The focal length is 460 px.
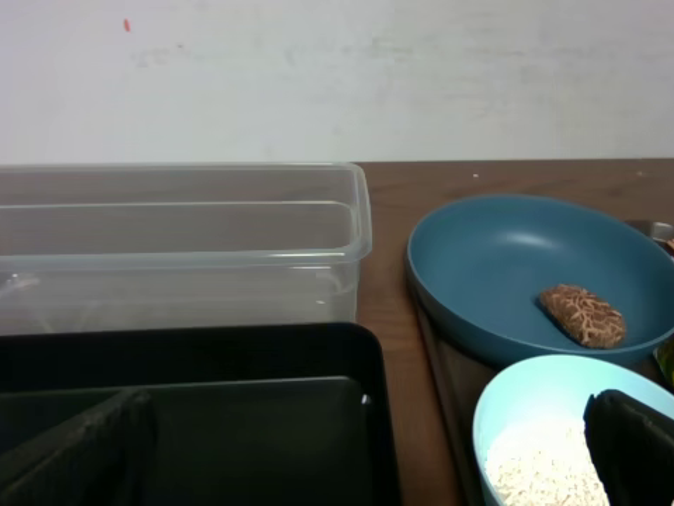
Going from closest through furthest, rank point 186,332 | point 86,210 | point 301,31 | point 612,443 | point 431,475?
point 612,443, point 431,475, point 186,332, point 86,210, point 301,31

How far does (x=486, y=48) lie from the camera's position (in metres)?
0.534

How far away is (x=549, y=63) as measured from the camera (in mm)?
543

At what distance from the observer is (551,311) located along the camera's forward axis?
12.97 inches

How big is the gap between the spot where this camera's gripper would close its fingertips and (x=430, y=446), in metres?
0.185

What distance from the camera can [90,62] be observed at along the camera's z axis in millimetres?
538

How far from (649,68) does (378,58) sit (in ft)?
1.147

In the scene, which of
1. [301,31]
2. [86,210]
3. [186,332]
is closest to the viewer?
[186,332]

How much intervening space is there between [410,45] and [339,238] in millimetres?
287

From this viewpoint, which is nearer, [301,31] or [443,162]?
[301,31]

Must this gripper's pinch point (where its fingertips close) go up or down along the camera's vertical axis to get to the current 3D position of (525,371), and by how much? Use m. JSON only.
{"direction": "down", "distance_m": 0.031}

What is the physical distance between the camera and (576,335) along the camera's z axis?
30.8 cm

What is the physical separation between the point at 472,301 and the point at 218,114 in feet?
1.286

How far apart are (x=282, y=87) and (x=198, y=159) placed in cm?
14.4

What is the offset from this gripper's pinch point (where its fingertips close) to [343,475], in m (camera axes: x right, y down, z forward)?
(-0.003, 0.085, 0.149)

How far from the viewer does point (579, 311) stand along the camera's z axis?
0.310 metres

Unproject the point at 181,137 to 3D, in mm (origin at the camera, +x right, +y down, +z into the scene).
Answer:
(-192, -144, 586)

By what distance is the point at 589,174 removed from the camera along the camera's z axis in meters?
0.568

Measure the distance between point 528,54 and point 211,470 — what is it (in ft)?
1.805

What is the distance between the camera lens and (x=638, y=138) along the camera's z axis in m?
0.596

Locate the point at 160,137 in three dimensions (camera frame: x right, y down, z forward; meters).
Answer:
(-0.217, -0.144, 0.585)

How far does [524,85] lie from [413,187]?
0.649 feet

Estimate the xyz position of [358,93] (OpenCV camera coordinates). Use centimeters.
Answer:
(2.8, -19.6, 56.0)

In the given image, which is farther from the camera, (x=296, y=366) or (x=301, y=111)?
(x=301, y=111)

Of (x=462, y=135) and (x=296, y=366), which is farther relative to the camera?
(x=462, y=135)

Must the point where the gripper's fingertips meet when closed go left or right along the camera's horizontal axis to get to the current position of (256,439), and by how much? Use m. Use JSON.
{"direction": "left", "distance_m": 0.053}

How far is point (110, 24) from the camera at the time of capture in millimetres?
517
